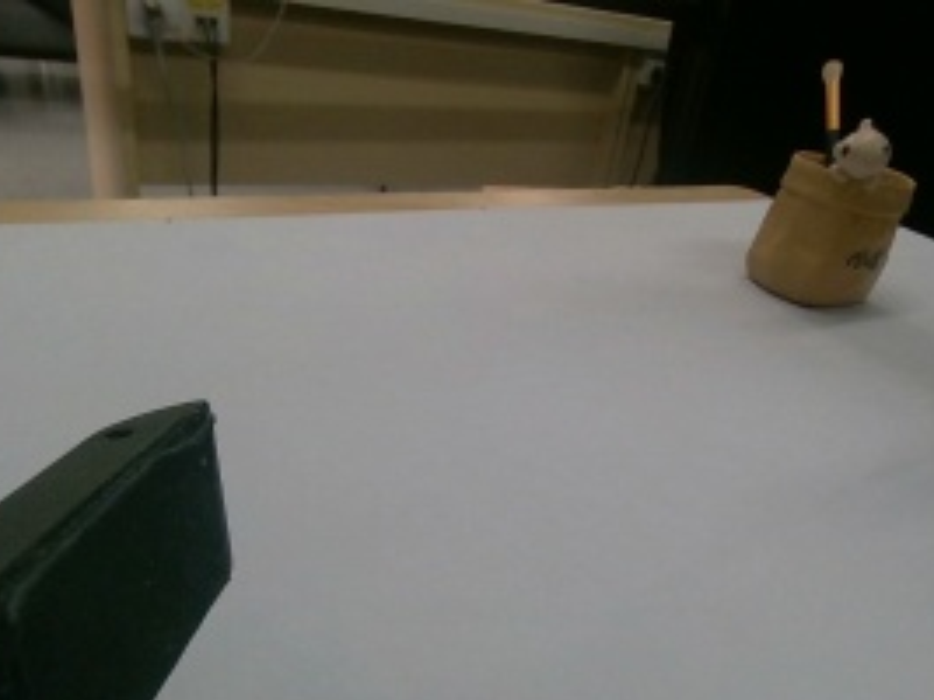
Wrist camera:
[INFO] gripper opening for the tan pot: 7.5 cm
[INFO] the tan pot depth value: 43.6 cm
